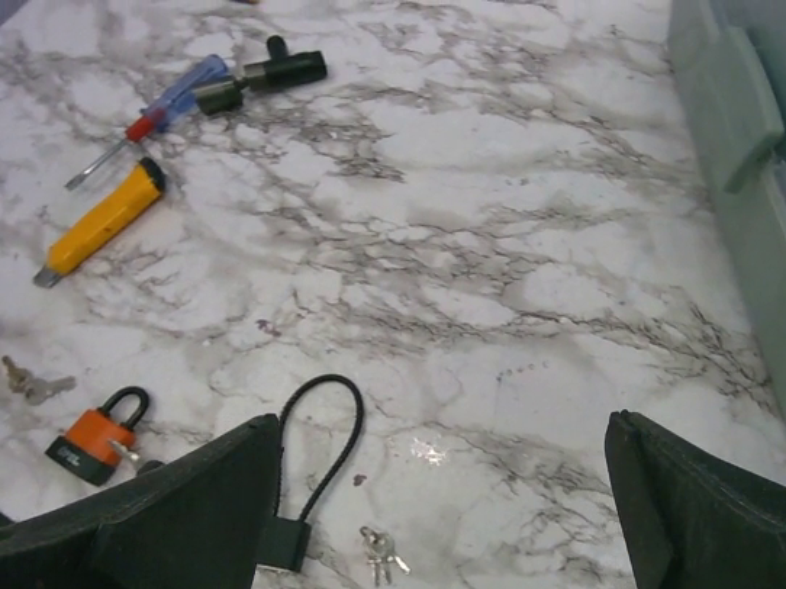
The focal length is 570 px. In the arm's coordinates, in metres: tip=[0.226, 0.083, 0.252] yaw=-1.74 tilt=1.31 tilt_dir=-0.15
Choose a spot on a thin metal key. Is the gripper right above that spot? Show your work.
Thin metal key: at (379, 543)
Going straight down, the gripper lands at: (498, 540)
Gap right in the image ≈ -0.078 m
Gap up in the image ≈ 0.001 m
Image right, in the arm's axes = (cos(yaw), sin(yaw)) = (cos(-1.74), sin(-1.74)) = (-0.168, -0.986)
Image up, in the arm's axes = (-sin(yaw), cos(yaw)) = (0.986, -0.168)
Move = gap right * image right + gap up * image up = -0.078 * (-0.168, -0.986) + 0.001 * (0.986, -0.168) = (0.014, 0.077) m
Goal = tip + move = (0.226, 0.083) + (0.014, 0.077) = (0.240, 0.160) m
Distance to move = sqrt(0.014^2 + 0.077^2) = 0.078 m
Lined up (within 0.02 m)? 0.078 >= 0.02, so no
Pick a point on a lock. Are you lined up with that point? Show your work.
Lock: at (81, 450)
Going straight down, the gripper lands at: (498, 540)
Gap right in the image ≈ -0.289 m
Gap up in the image ≈ 0.064 m
Image right, in the arm's axes = (cos(yaw), sin(yaw)) = (cos(-1.74), sin(-1.74)) = (-0.168, -0.986)
Image up, in the arm's axes = (-sin(yaw), cos(yaw)) = (0.986, -0.168)
Move = gap right * image right + gap up * image up = -0.289 * (-0.168, -0.986) + 0.064 * (0.986, -0.168) = (0.112, 0.274) m
Goal = tip + move = (0.226, 0.083) + (0.112, 0.274) = (0.338, 0.357) m
Distance to move = sqrt(0.112^2 + 0.274^2) = 0.296 m
Lined up (within 0.02 m)? 0.296 >= 0.02, so no
